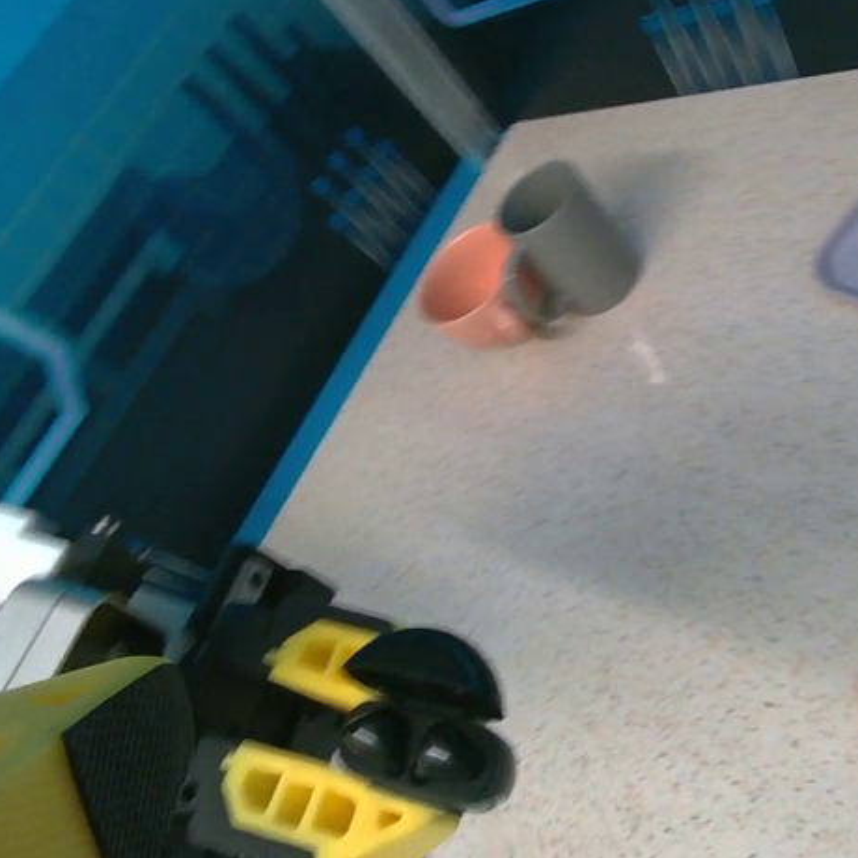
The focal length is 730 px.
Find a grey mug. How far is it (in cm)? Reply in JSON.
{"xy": [571, 243], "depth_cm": 58.7}
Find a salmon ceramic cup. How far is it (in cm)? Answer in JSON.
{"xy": [463, 290], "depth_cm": 71.7}
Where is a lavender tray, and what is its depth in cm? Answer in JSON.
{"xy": [857, 263], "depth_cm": 51.9}
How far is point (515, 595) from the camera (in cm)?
55.2
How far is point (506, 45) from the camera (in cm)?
81.1
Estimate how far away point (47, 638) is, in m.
0.168
